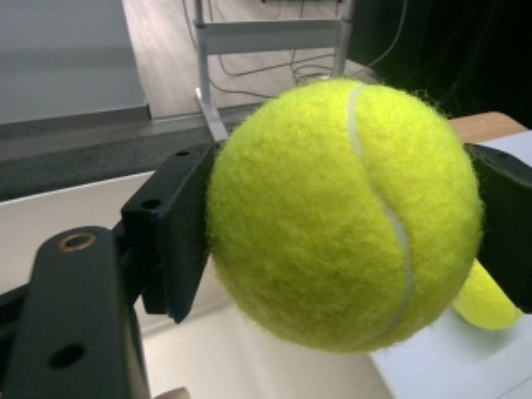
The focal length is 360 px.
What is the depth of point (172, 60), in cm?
225.8
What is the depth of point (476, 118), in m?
0.70
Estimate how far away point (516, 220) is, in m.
0.09
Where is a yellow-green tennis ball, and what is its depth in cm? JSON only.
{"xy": [344, 201], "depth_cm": 7.4}
